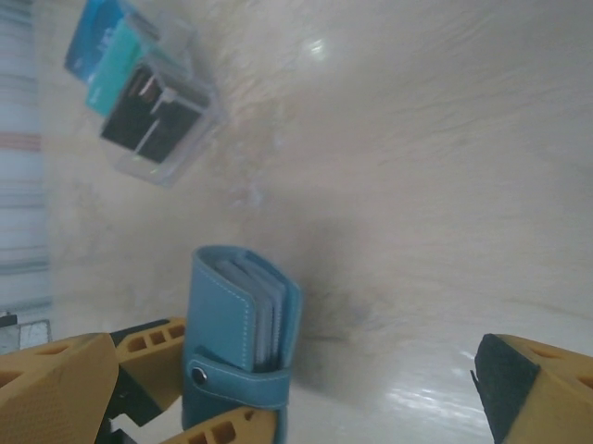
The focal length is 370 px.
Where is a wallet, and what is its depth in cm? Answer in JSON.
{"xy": [246, 304], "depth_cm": 16.1}
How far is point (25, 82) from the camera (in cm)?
66.1
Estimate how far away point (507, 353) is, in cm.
8.2
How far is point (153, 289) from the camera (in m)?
0.368
